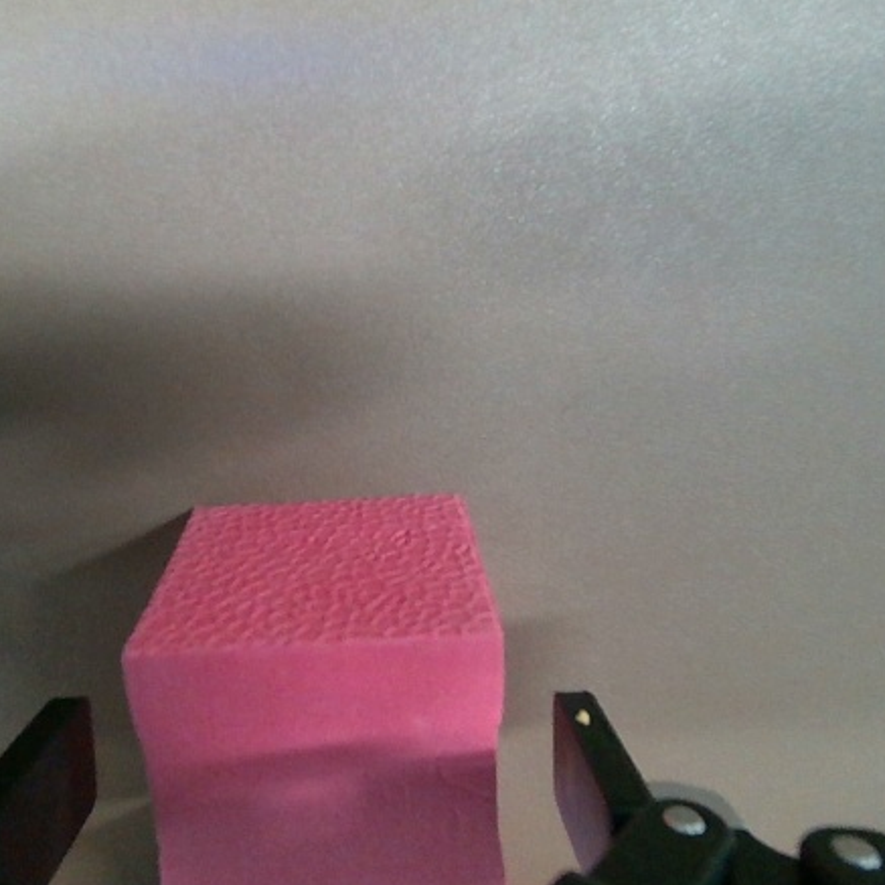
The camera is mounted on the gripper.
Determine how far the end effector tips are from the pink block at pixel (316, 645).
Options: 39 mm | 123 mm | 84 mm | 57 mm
57 mm

